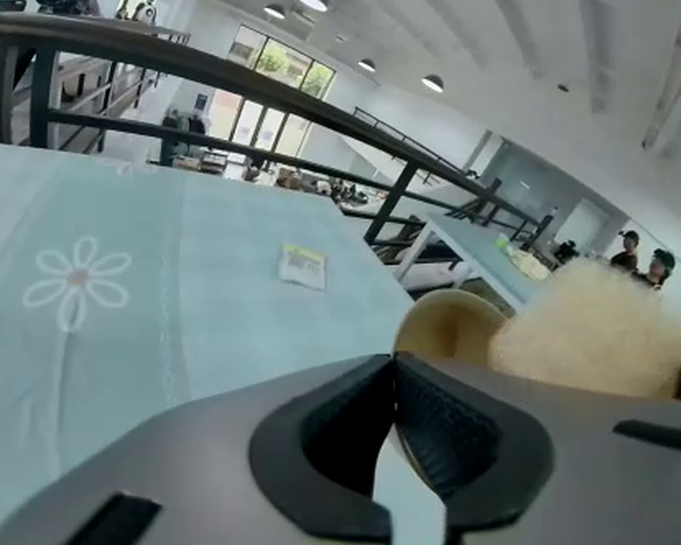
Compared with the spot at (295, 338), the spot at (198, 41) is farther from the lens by 312 cm.
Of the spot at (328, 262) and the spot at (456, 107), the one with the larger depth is the spot at (456, 107).
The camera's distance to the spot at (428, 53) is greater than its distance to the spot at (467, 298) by 418 cm.
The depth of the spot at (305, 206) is 68 cm.
